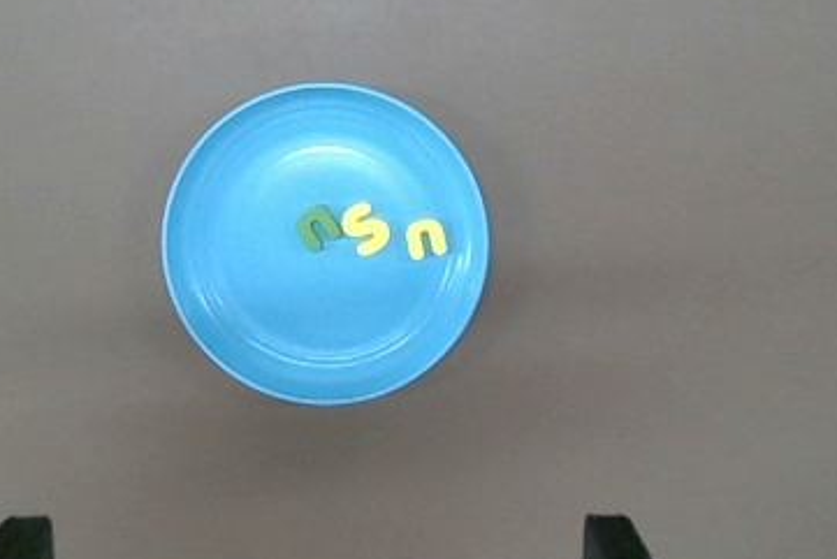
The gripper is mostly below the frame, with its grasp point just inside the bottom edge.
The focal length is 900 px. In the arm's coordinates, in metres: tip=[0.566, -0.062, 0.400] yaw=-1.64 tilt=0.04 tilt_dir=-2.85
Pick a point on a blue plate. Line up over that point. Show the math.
Blue plate: pixel (328, 226)
Where the gripper would land: (352, 215)
Gap right in the image ≈ -0.016 m
Gap up in the image ≈ -0.007 m
Image right, in the arm's axes = (cos(yaw), sin(yaw)) = (cos(-1.64), sin(-1.64)) = (-0.069, -0.998)
Image up, in the arm's axes = (-sin(yaw), cos(yaw)) = (0.998, -0.069)
Move = gap right × image right + gap up × image up = -0.016 × (-0.069, -0.998) + (-0.007) × (0.998, -0.069) = (-0.006, 0.016) m
Target = tip + move = (0.566, -0.062) + (-0.006, 0.016) = (0.560, -0.046) m
Length of the move = √((-0.006)² + 0.016²) = 0.017 m
Lined up already (within 0.02 m)? 0.017 < 0.02, so yes
